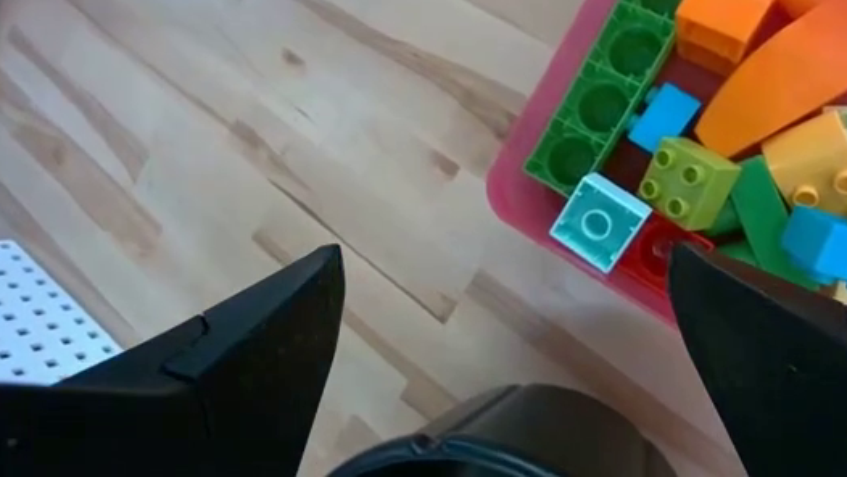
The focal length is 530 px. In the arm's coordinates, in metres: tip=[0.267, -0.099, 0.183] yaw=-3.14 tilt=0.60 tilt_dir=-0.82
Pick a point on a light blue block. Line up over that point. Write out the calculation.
Light blue block: at (603, 216)
Spot straight below the gripper: (617, 247)
Gap right in the picture: about -0.006 m
Gap up in the picture: about 0.013 m
Picture right, in the arm's axes = (cos(yaw), sin(yaw)) = (cos(-3.14), sin(-3.14)) = (-1.000, -0.002)
Picture up, in the arm's axes = (-sin(yaw), cos(yaw)) = (0.002, -1.000)
Move = gap right * picture right + gap up * picture up = -0.006 * (-1.000, -0.002) + 0.013 * (0.002, -1.000) = (0.006, -0.013) m
Target = tip + move = (0.267, -0.099) + (0.006, -0.013) = (0.273, -0.112) m
Distance to move = sqrt(0.006^2 + (-0.013)^2) = 0.014 m
Lined up before the move (within 0.02 m)? 0.014 < 0.02, so yes
